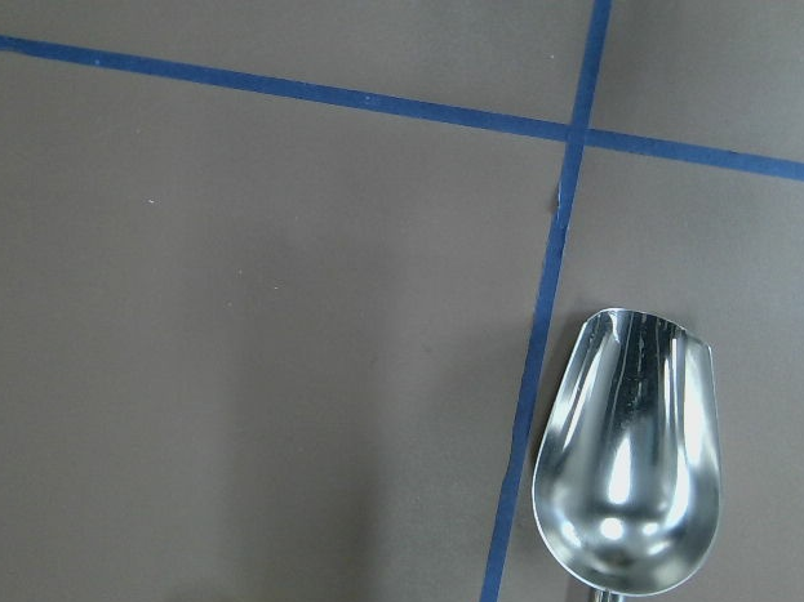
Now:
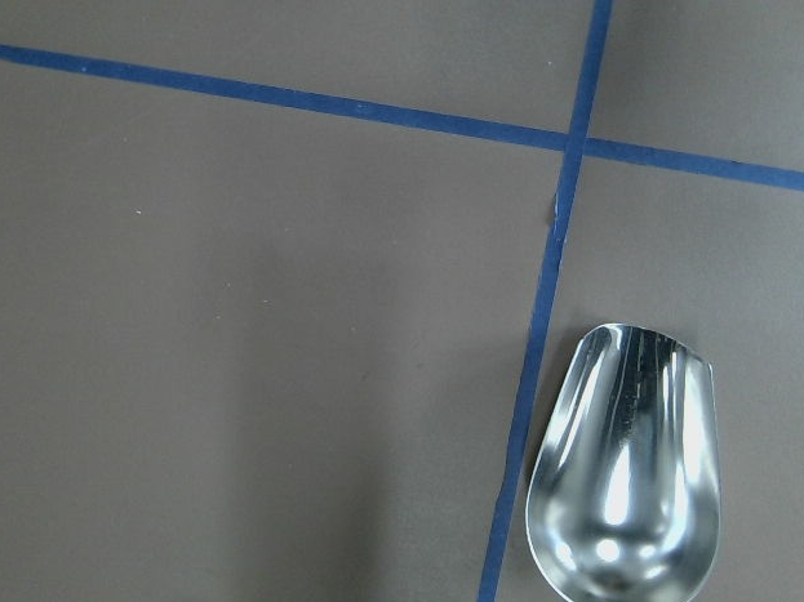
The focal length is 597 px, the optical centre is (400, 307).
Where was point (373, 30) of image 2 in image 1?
[381, 24]
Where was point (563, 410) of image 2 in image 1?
[567, 393]
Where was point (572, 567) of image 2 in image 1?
[577, 545]
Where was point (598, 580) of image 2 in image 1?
[602, 557]
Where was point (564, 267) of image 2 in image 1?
[567, 254]
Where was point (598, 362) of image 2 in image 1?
[600, 347]
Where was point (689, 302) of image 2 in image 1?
[688, 287]
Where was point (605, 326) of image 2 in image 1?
[607, 311]
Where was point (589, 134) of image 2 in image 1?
[590, 125]
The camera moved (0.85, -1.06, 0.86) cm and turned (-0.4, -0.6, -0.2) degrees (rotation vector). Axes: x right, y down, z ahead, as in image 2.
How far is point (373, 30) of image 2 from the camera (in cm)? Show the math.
In image 1: (381, 24)
Lens distortion: small
Corrected for the turn = (381, 24) rotated by (0.4, 0.6, 0.2) degrees = (388, 19)
Parallax in x = 388 - 373 = 15 px
Pixels from centre = 388 - 400 = -12 px
Depth = (focal length · move right - pixels from centre · move ahead) / parallax = (597 · 0.85 - (-12) · 0.86) / 15 = (507.45 - (-10.32)) / 15 = 517.77 / 15 = 34.5 cm
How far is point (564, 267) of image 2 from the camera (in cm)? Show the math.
In image 1: (567, 254)
Lens distortion: small
Corrected for the turn = (567, 254) rotated by (0.4, 0.6, 0.2) degrees = (574, 250)
Parallax in y = 250 - 267 = -17 px
Pixels from centre = 250 - 307 = -57 px
Depth = (focal length · move down - pixels from centre · move ahead) / parallax = (597 · (-1.06) - (-57) · 0.86) / (-17) = (-632.82 - (-49.02)) / (-17) = -583.8 / (-17) = 34.3 cm
